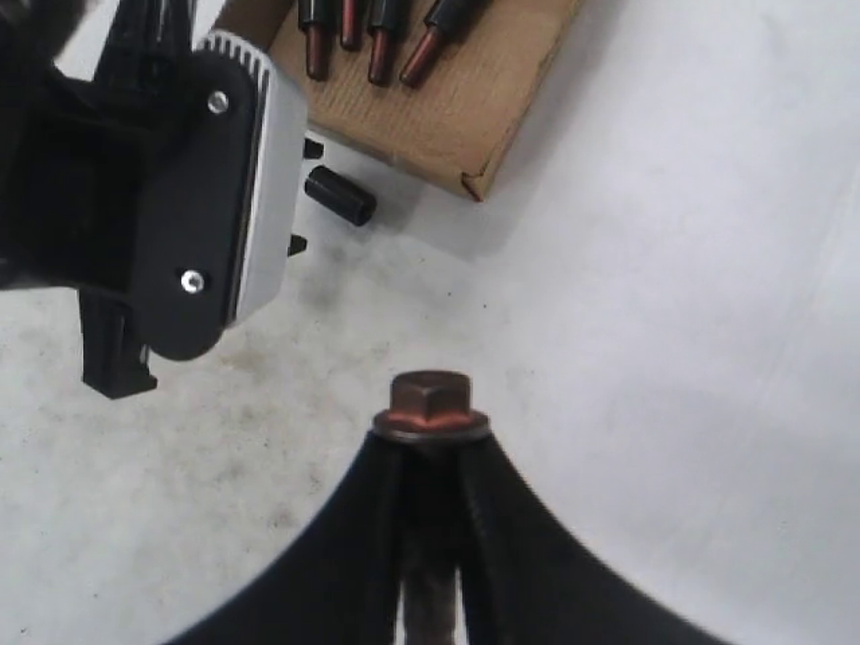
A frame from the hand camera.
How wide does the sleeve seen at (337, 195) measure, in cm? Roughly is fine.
2 cm

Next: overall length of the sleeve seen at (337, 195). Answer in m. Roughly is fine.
0.04 m

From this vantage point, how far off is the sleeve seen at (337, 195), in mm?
325 mm

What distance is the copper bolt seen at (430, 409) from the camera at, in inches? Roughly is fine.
4 in

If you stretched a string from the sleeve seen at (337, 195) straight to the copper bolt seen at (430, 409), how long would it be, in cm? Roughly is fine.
23 cm

